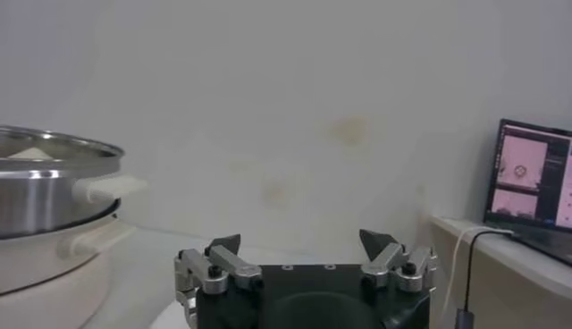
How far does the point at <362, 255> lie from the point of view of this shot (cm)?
about 74.6 centimetres
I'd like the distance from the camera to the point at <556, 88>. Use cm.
about 71.9 centimetres
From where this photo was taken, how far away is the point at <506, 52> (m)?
about 0.701 metres
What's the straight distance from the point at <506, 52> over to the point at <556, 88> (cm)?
about 15.8 centimetres
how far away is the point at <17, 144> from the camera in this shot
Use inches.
about 18.2 inches
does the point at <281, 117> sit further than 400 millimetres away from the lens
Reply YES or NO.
YES
